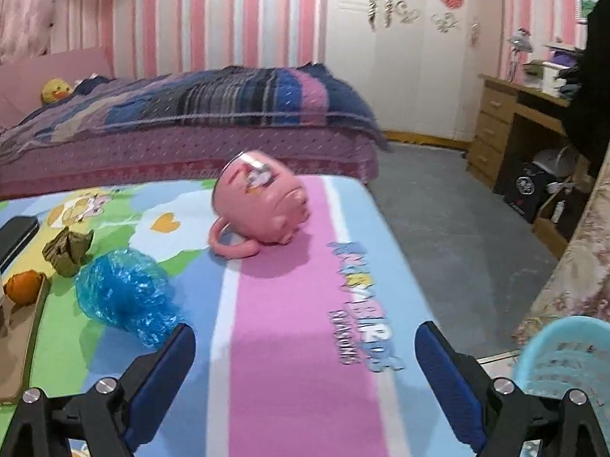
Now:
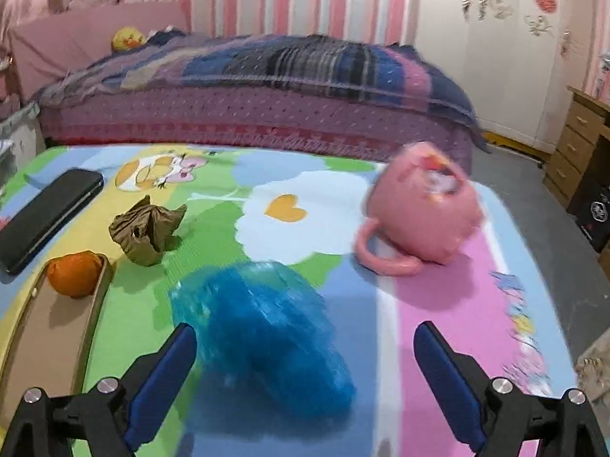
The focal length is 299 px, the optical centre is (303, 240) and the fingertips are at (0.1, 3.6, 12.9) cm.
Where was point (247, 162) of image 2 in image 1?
[141, 193]
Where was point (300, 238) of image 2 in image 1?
[174, 242]
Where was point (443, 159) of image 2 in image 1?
[266, 160]
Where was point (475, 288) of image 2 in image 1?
[310, 257]
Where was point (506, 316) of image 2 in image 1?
[339, 274]
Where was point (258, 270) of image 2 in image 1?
[118, 254]
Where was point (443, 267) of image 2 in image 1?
[283, 246]
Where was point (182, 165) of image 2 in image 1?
[95, 203]
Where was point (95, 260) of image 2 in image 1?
[37, 276]
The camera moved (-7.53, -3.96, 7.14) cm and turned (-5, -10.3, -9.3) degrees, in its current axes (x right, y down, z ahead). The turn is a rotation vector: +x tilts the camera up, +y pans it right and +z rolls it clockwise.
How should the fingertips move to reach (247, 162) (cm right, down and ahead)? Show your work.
Same point in image 1: (141, 193)
Lens distortion: too large to triangulate
Depth by eye ≈ 30.5 cm
Right of the camera ≈ -5.9 cm
Down from the camera ≈ -8.2 cm
From the fingertips = (right, down, depth) − fingertips = (-5.9, -8.2, 30.5) − (0.1, 3.6, 12.9) = (-6.0, -11.8, 17.6) cm
Would closing now pinch that exact spot? no
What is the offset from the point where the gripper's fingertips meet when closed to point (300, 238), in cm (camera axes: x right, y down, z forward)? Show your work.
Same point in image 1: (174, 242)
Lens distortion: too large to triangulate
Depth by eye ≈ 23.4 cm
Right of the camera = (x − centre x) × depth ÷ focal length = (300 − 303) × 23.4 ÷ 299 = -0.2 cm
Down from the camera = (y − centre y) × depth ÷ focal length = (238 − 240) × 23.4 ÷ 299 = -0.2 cm
From the fingertips = (right, down, depth) − fingertips = (-0.2, -0.2, 23.4) − (0.1, 3.6, 12.9) = (-0.3, -3.8, 10.5) cm
Would closing now pinch that exact spot? no
